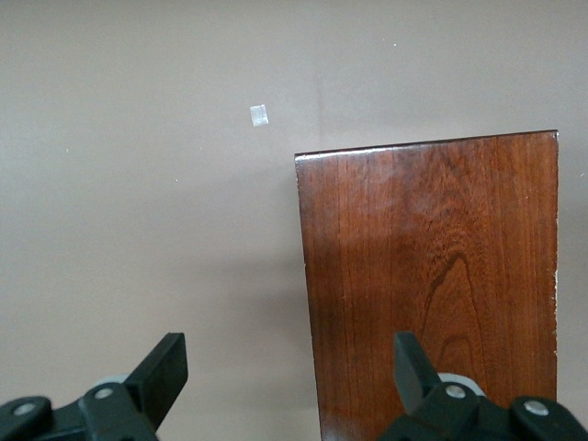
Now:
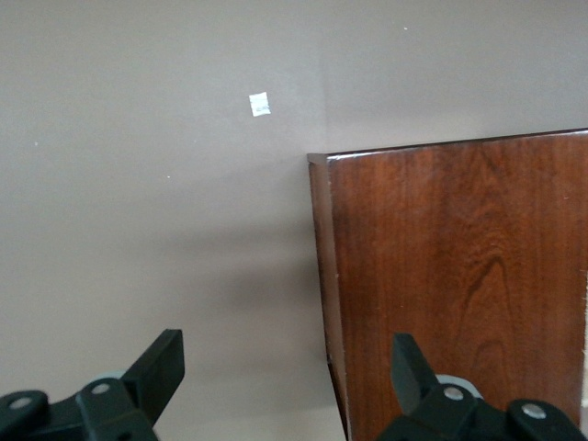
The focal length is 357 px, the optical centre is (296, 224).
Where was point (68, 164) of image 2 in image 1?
[92, 168]
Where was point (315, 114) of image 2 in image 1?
[310, 124]
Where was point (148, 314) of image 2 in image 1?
[155, 305]
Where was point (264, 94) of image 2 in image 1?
[263, 106]
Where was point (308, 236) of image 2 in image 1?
[302, 238]
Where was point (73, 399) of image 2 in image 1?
on the gripper
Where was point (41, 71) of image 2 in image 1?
[75, 88]
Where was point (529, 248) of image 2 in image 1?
[492, 245]
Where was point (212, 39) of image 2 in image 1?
[218, 59]
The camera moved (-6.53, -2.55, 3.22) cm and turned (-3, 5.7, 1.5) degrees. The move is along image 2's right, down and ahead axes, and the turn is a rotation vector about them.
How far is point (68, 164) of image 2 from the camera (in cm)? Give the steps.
In image 1: (92, 168)
Lens distortion: small
Without the rotation = (92, 168) rotated by (3, -5.7, -1.5) degrees = (38, 151)
Shift in x = 38 - 68 = -30 px
Pixels from centre = 38 - 296 = -258 px
Depth = (focal length * move right - pixels from centre * move ahead) / shift = (357 * (-6.53) - (-258) * 3.22) / (-30) = (-2331.21 - (-830.76)) / (-30) = -1500.45 / (-30) = 50.0 cm
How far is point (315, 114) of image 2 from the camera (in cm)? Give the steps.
In image 1: (310, 124)
Lens distortion: small
Without the rotation = (310, 124) rotated by (3, -5.7, -1.5) degrees = (271, 103)
Shift in x = 271 - 315 = -44 px
Pixels from centre = 271 - 296 = -25 px
Depth = (focal length * move right - pixels from centre * move ahead) / shift = (357 * (-6.53) - (-25) * 3.22) / (-44) = (-2331.21 - (-80.5)) / (-44) = -2250.71 / (-44) = 51.2 cm
